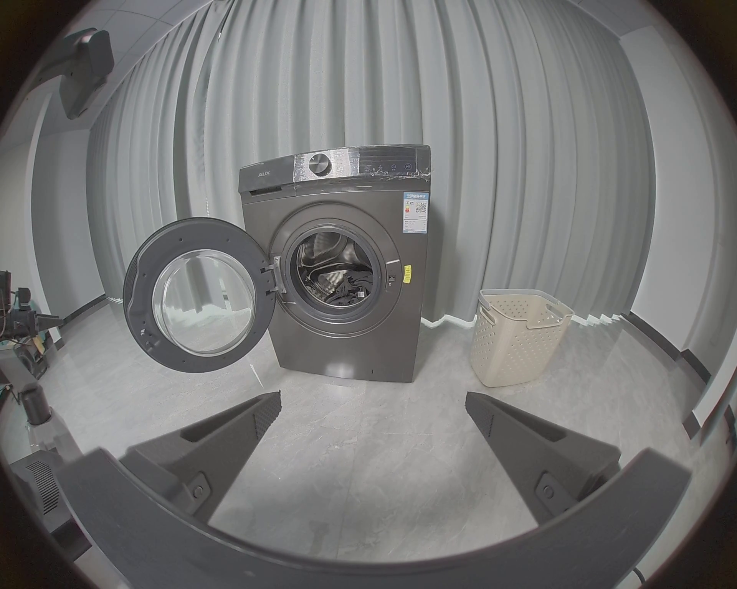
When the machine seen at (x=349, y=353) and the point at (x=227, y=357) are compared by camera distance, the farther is the machine seen at (x=349, y=353).
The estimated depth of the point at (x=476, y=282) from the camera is 108.3 cm.
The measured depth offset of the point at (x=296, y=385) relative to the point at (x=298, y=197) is 25.7 cm.
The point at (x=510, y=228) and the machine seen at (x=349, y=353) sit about 106.1 cm from each other.
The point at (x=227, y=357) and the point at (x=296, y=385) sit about 34.3 cm from each other.
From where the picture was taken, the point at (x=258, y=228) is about 59.0 cm away.
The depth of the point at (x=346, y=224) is 55.9 cm.
